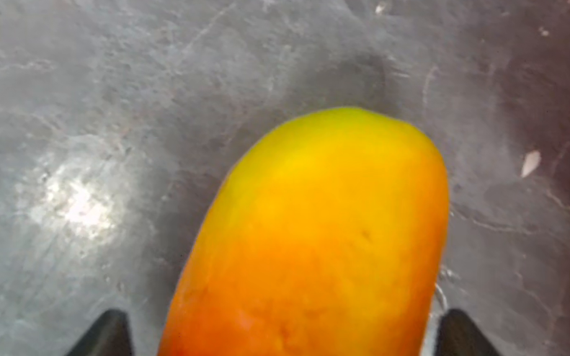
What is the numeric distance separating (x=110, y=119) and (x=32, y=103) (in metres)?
0.018

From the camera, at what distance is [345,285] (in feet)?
0.276

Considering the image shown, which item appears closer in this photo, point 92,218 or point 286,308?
point 286,308

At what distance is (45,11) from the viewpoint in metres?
0.106

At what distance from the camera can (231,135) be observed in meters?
0.117

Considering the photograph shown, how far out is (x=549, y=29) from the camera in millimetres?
116

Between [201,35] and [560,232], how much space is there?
3.96 inches

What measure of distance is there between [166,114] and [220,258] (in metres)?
0.041

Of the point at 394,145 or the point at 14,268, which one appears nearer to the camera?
the point at 394,145

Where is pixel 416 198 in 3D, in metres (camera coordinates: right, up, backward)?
(0.024, -0.003, -0.092)

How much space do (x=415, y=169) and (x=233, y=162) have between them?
45 mm

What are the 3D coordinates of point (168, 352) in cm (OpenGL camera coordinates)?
(-2.0, -2.7, -9.2)

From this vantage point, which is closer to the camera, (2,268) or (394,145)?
(394,145)

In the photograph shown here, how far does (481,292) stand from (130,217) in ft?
0.290

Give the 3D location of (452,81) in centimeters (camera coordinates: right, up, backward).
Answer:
(4.1, 2.3, -11.8)

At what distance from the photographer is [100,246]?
0.121 meters

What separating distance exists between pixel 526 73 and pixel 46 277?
12.5cm

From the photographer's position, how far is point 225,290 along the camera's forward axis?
0.283 ft

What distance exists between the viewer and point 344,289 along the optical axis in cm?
8.4

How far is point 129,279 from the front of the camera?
0.124 m

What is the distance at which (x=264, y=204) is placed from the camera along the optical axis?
0.088m
